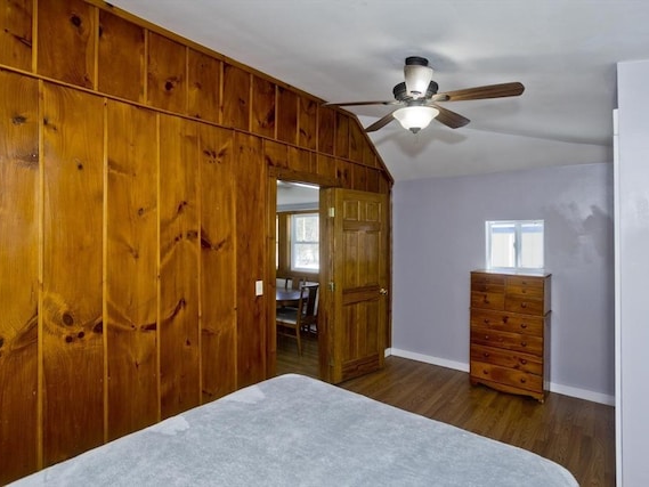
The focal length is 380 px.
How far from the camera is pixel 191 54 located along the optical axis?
8.38 feet

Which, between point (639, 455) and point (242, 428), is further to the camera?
point (639, 455)

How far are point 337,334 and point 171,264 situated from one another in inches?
75.9

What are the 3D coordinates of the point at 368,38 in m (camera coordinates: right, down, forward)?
(0.24, -1.11, 2.05)

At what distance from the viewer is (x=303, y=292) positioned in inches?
194

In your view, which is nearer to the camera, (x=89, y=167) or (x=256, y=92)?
(x=89, y=167)

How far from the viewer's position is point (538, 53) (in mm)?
1904

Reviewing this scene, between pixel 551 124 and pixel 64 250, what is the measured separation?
11.6 feet

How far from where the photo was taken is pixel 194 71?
2580 millimetres

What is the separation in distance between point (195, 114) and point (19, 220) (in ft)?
3.97

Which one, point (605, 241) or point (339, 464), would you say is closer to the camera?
point (339, 464)

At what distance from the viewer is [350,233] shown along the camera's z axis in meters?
3.98

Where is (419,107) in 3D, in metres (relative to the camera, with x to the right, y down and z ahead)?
(0.56, -0.80, 2.23)

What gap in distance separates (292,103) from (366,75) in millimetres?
882

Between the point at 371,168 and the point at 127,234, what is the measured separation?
2.89 m

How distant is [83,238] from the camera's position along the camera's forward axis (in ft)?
6.91

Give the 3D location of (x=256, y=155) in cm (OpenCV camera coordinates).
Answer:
(-54, -69, 301)

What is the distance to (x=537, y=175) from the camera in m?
3.98

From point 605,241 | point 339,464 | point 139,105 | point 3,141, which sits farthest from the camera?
point 605,241

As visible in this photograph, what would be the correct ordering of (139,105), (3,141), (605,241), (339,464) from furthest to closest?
(605,241)
(139,105)
(3,141)
(339,464)

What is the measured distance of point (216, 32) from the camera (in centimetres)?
229

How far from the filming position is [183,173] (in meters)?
2.54

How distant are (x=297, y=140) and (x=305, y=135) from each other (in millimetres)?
131
